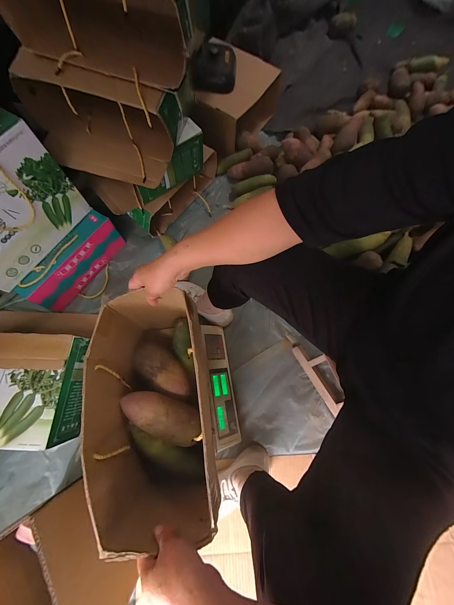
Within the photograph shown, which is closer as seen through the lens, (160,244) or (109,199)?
(109,199)

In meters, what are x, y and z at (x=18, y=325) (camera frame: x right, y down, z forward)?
(-0.696, 0.076, 0.744)

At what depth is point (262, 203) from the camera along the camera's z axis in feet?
0.911

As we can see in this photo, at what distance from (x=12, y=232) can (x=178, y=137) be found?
0.511m

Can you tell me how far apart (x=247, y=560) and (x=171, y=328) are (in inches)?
24.17

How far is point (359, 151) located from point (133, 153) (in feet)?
2.105

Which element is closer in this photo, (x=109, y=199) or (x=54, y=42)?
(x=54, y=42)

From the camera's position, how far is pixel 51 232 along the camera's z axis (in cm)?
65.8

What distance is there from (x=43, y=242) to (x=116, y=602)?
2.779 ft

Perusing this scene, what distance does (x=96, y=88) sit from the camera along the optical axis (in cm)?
50.4

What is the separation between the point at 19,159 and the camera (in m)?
0.517

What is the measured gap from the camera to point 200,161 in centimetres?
76.3

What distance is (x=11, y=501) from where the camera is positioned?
0.581 m

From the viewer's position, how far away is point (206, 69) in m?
0.836

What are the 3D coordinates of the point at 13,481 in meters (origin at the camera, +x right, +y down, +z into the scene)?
(-0.571, 0.481, 0.594)

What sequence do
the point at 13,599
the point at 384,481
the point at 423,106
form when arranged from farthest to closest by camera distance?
the point at 423,106
the point at 13,599
the point at 384,481

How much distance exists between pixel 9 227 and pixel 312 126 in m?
1.143

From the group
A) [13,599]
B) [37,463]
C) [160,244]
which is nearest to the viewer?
[13,599]

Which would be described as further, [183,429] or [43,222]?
[43,222]

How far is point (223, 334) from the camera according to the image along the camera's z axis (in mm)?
727

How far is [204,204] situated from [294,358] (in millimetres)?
685

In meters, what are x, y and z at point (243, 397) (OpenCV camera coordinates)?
(0.052, 0.287, 0.677)

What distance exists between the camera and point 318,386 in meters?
0.687
